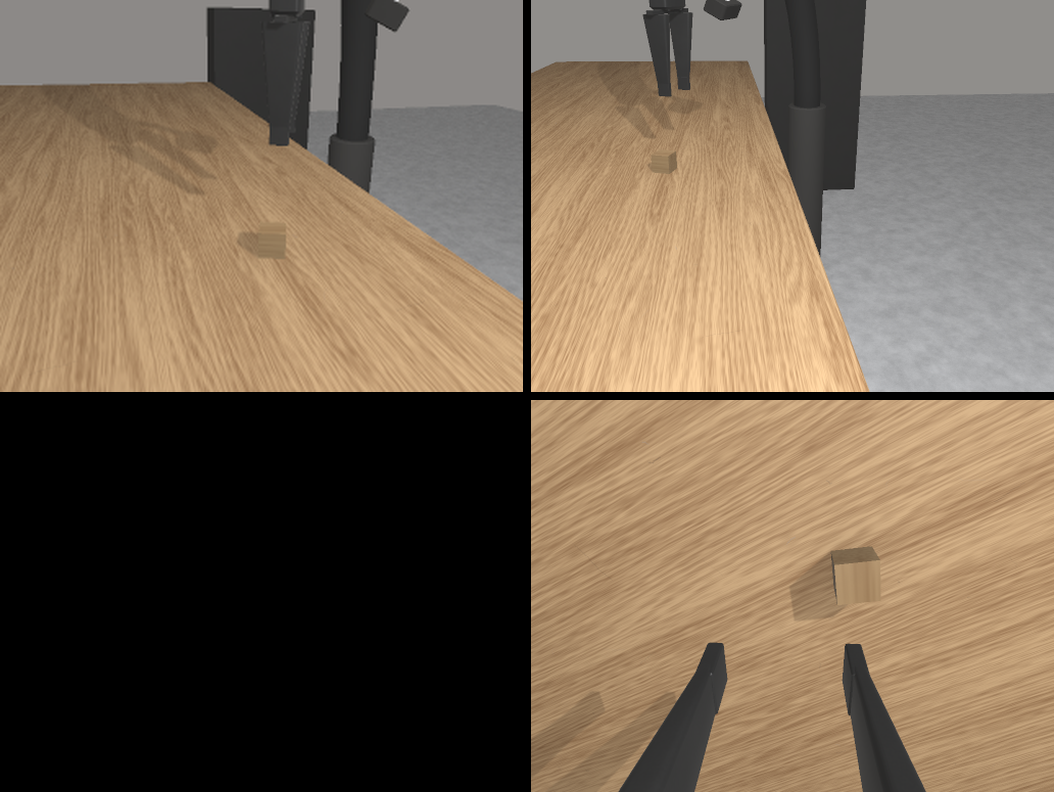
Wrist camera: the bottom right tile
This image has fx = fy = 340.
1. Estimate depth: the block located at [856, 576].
8.8in
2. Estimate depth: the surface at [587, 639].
11.2in
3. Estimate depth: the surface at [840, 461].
8.7in
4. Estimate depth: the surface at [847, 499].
9.1in
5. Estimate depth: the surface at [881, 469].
8.7in
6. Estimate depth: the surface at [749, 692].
12.1in
